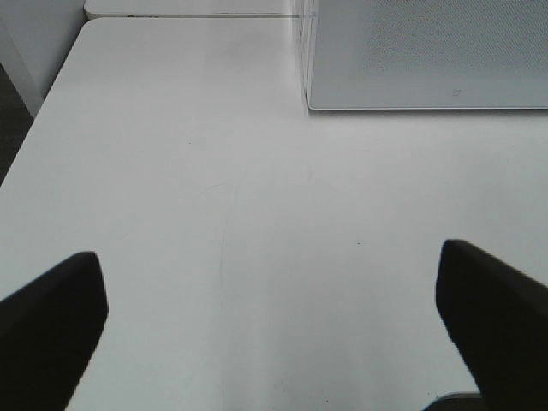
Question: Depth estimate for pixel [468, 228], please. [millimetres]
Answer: 431

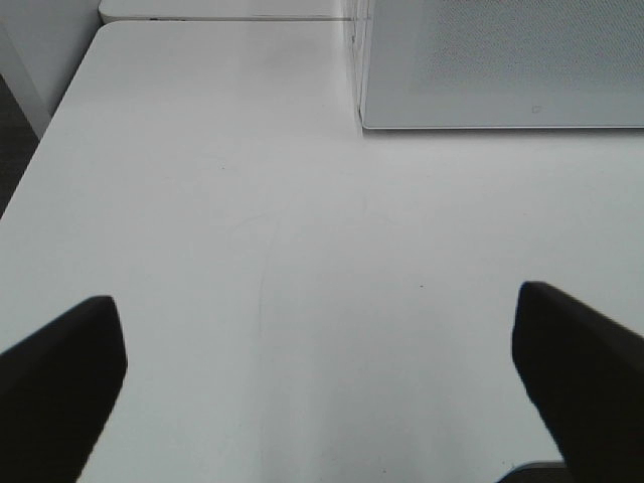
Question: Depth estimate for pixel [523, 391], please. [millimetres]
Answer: 362

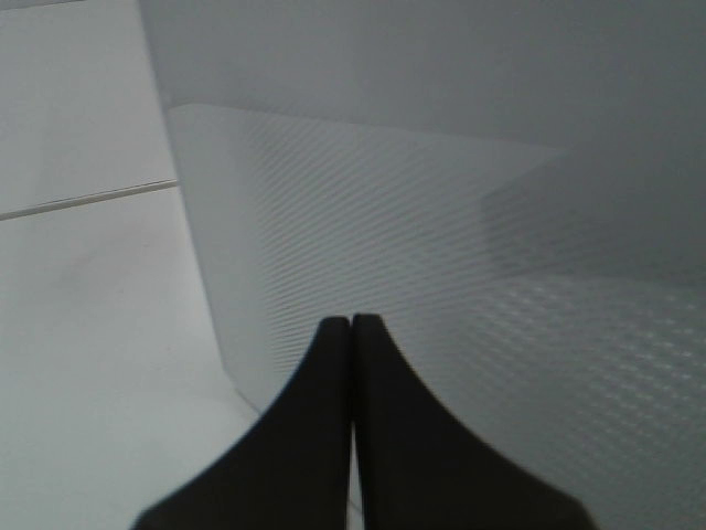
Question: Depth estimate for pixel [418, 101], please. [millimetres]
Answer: 131

